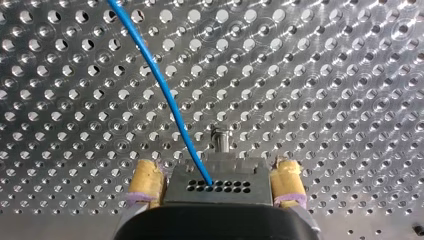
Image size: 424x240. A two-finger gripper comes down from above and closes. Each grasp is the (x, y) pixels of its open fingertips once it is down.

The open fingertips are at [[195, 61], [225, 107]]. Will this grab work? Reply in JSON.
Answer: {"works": false, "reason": "misses"}

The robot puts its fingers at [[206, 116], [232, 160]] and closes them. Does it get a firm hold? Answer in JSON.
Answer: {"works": true}

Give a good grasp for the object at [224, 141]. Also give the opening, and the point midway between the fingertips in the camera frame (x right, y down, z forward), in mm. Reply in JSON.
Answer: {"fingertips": [[211, 126], [228, 151]], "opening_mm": 29, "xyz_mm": [6, 9, 258]}

